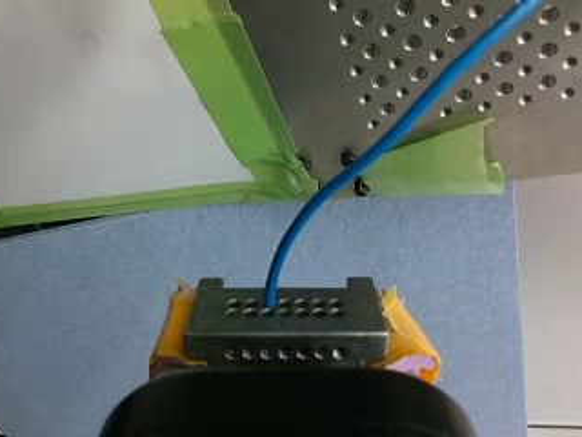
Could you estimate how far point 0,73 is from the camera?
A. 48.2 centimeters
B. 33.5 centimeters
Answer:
B
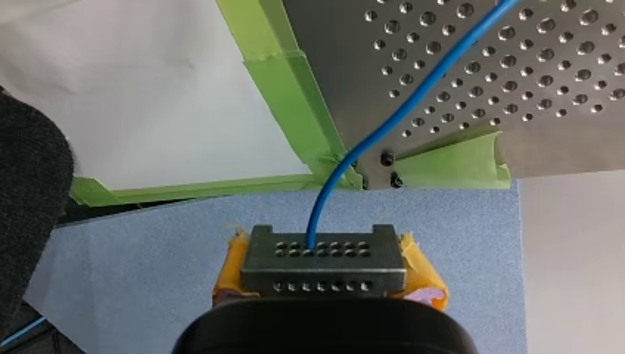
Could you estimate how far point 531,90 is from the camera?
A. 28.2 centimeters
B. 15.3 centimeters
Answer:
A
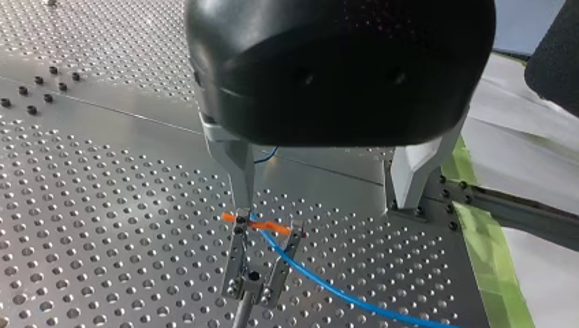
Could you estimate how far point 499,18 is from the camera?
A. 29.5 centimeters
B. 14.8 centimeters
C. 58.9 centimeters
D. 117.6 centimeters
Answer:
D
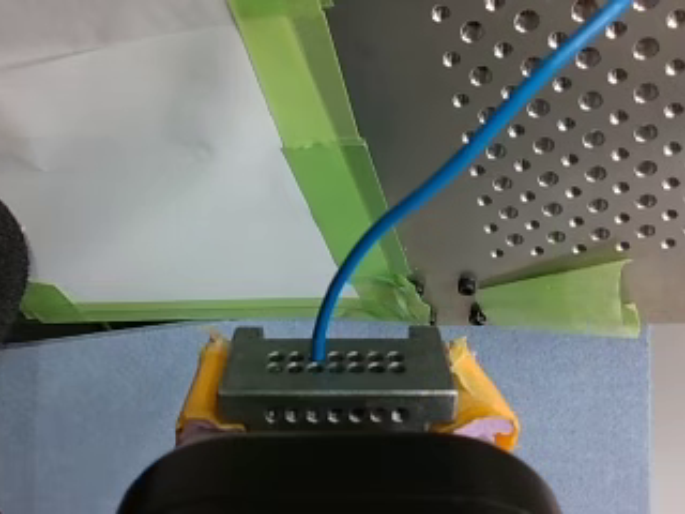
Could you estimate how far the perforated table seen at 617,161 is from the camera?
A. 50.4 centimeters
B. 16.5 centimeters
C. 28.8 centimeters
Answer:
C
